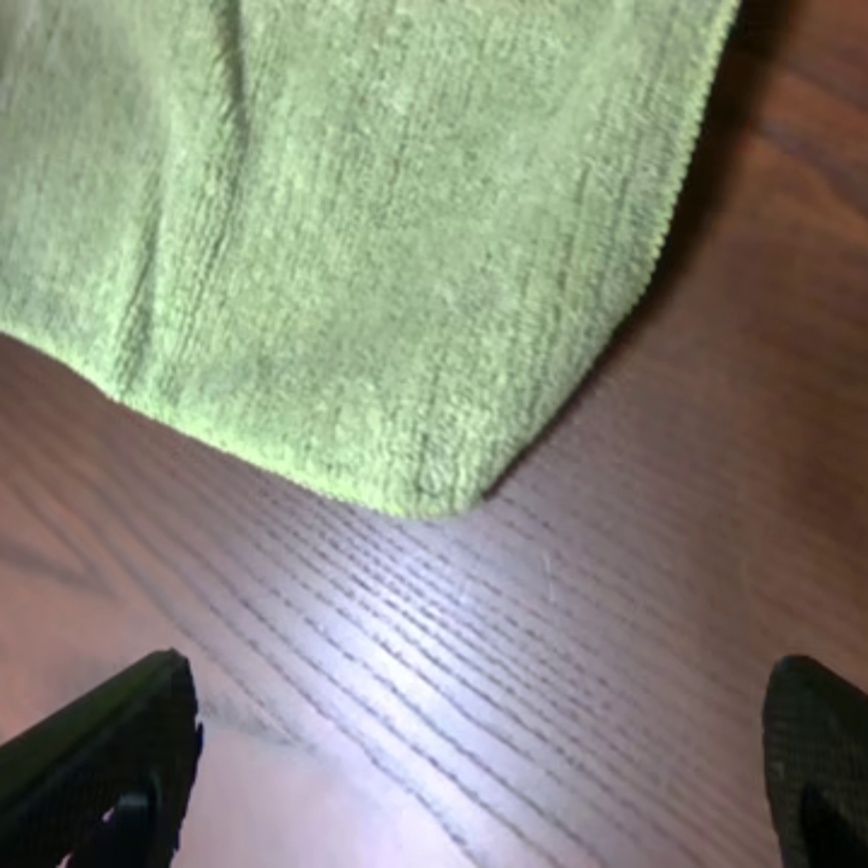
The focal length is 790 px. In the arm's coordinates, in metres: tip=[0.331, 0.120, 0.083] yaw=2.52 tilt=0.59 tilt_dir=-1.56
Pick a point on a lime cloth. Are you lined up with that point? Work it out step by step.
Lime cloth: pixel (300, 206)
Spot straight below the gripper: (624, 596)
Offset right in the picture ~ -0.090 m
Offset up in the picture ~ 0.102 m
Picture right, in the arm's axes = (cos(yaw), sin(yaw)) = (cos(2.52), sin(2.52)) = (-0.813, 0.582)
Picture up, in the arm's axes = (-sin(yaw), cos(yaw)) = (-0.582, -0.813)
Move = offset right * picture right + offset up * picture up = -0.090 * (-0.813, 0.582) + 0.102 * (-0.582, -0.813) = (0.014, -0.135) m
Goal = tip + move = (0.331, 0.120) + (0.014, -0.135) = (0.345, -0.015) m
Distance to move = sqrt(0.014**2 + (-0.135)**2) = 0.136 m
Lined up (within 0.02 m)? 0.136 >= 0.02, so no
